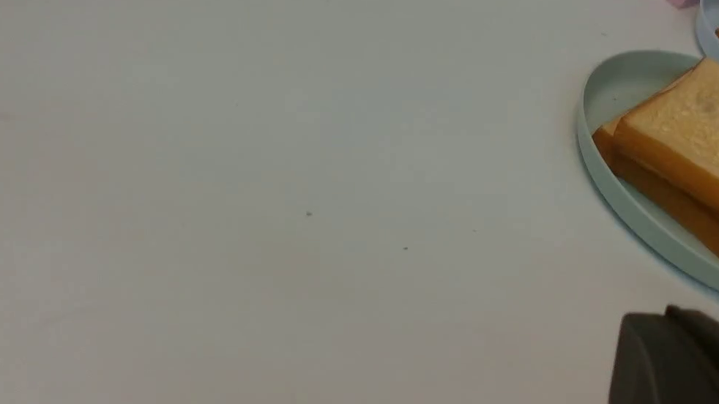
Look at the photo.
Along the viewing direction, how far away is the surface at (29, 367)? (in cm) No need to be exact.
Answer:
Around 20 cm
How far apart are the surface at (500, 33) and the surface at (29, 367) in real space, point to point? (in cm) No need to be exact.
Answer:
Around 31 cm
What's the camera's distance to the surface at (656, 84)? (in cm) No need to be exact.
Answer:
Around 39 cm
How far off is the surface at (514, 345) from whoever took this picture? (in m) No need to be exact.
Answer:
Around 0.25 m
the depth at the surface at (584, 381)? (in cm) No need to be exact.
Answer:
Around 24 cm
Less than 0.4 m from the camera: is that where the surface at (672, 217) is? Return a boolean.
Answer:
True
